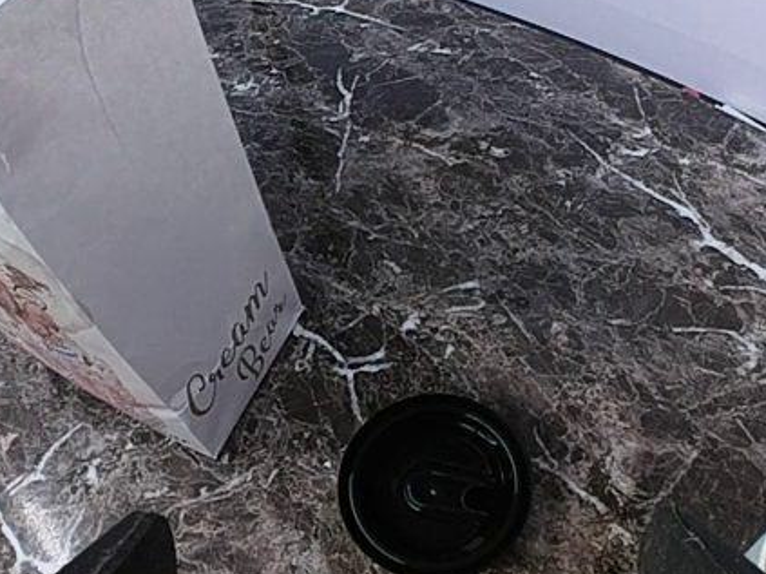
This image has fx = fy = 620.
For the paper bag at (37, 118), what's the left/right correction for the gripper?

11.8 cm left

For the black lid, what's the left/right correction for the gripper?

1.4 cm right

What's the approach distance from the fingertips to the black lid?

Approximately 14.5 cm

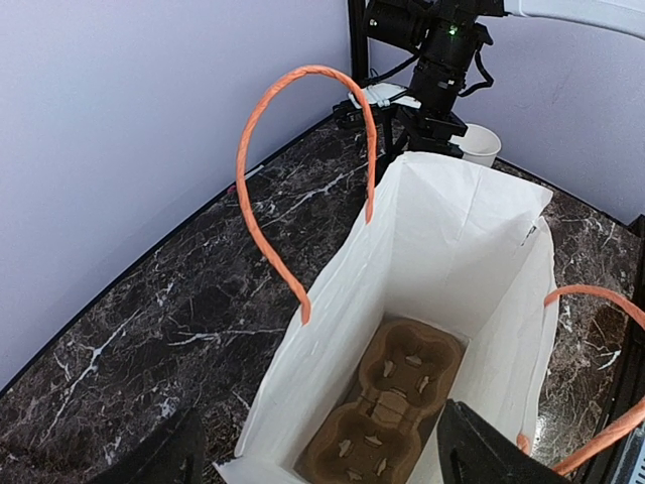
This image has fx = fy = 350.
For the bag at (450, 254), what's the left/right correction for the gripper?

10.8 cm right

For the brown cup carrier, what's the left/right correction for the gripper?

5.7 cm right

What's the approach distance from the fingertips to the bag?

Approximately 17.8 cm

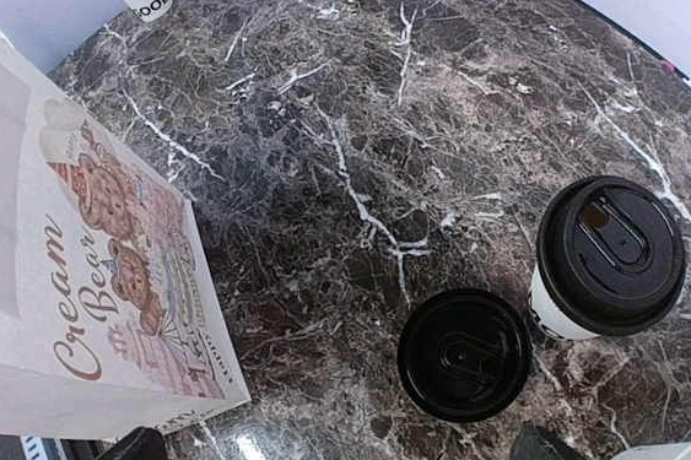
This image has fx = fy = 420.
For the black round lid at (464, 350), what's the left/right correction for the gripper?

8.6 cm right

What's the approach distance from the fingertips to the black round lid at (464, 350)?

Approximately 15.4 cm

